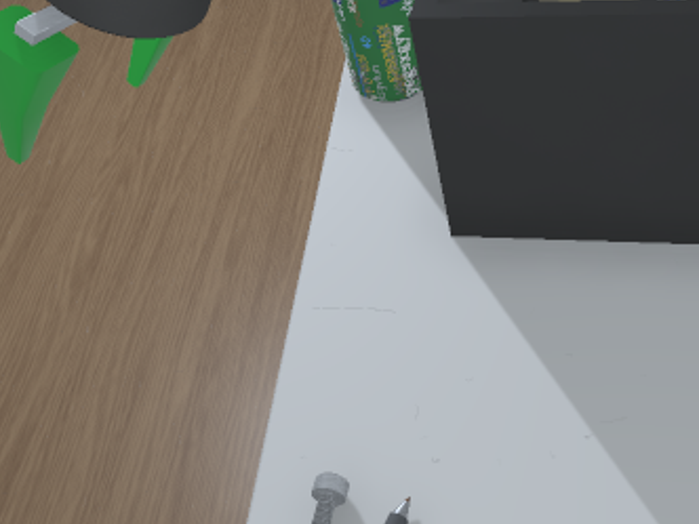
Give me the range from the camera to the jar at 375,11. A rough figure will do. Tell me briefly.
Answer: 721 millimetres or so.
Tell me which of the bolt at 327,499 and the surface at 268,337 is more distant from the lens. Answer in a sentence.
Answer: The surface at 268,337 is the more distant one.
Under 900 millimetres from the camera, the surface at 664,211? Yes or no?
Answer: Yes
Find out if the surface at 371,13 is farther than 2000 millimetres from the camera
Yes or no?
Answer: No
